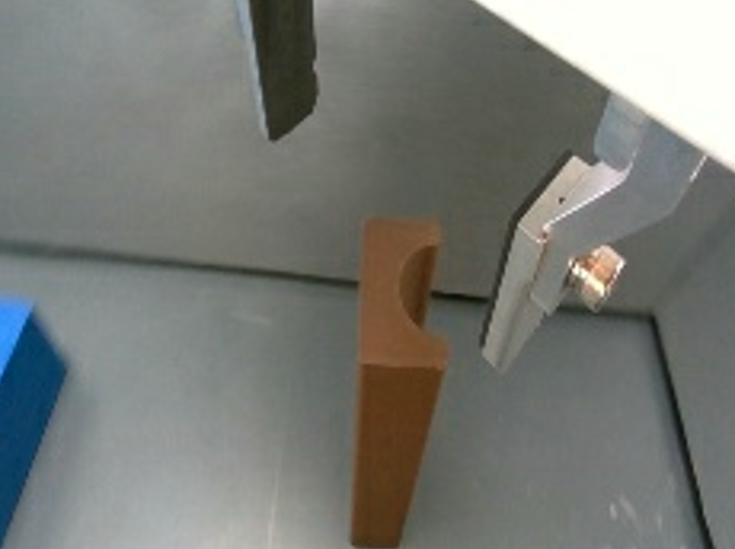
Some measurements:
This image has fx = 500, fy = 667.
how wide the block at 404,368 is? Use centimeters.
2.6 centimetres
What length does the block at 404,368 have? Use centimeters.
15.2 centimetres
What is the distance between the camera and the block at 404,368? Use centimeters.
15.9 centimetres
